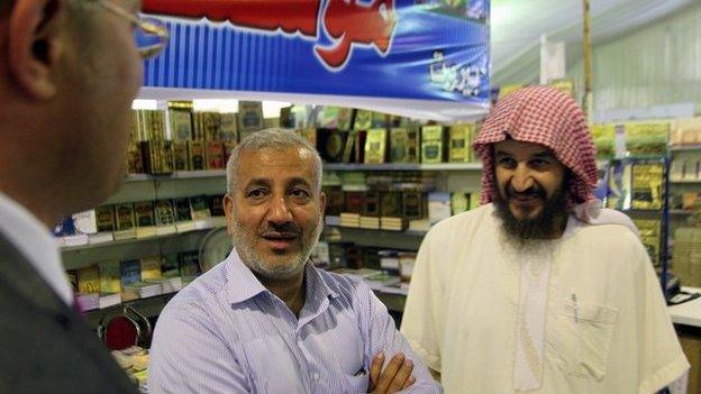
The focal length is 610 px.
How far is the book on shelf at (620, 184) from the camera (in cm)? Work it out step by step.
Opposite edges: (622, 159), (619, 209)
Physical size ≈ 28.4 cm
Size in the image = √((622 - 619)² + (209 - 159)²) = 50 px
Depth = focal length × physical size / size in the image = 610 × 28.4 / 50 = 346.5 cm
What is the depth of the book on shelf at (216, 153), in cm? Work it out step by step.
Opposite edges: (214, 140), (216, 169)
Physical size ≈ 22.2 cm
Size in the image = √((216 - 214)² + (169 - 140)²) = 29 px
Depth = focal length × physical size / size in the image = 610 × 22.2 / 29 = 467.0 cm
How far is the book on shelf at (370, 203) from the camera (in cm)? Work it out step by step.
Opposite edges: (371, 191), (371, 216)
Physical size ≈ 22.3 cm
Size in the image = 216 - 191 = 25 px
Depth = focal length × physical size / size in the image = 610 × 22.3 / 25 = 544.1 cm
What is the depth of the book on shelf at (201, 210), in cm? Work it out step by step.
Opposite edges: (197, 196), (203, 227)
Physical size ≈ 23.7 cm
Size in the image = √((203 - 197)² + (227 - 196)²) = 32 px
Depth = focal length × physical size / size in the image = 610 × 23.7 / 32 = 451.8 cm
